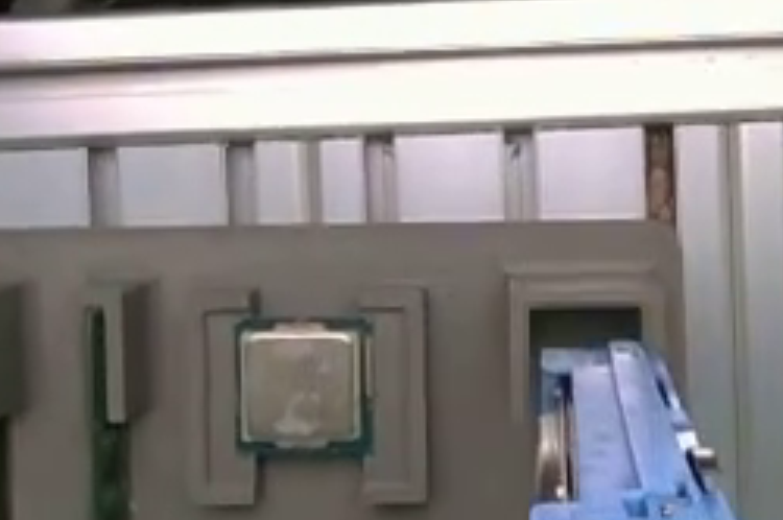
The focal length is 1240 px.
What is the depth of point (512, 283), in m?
0.33
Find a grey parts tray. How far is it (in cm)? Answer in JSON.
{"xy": [239, 443], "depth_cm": 33.5}
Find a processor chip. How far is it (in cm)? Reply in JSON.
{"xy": [302, 396], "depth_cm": 33.3}
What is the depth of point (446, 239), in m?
0.34
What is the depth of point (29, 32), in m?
0.35
